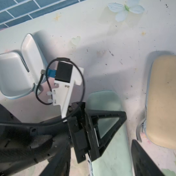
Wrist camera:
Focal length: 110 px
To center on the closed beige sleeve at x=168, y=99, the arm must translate right.
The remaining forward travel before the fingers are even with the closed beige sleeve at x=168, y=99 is 11.7 centimetres.
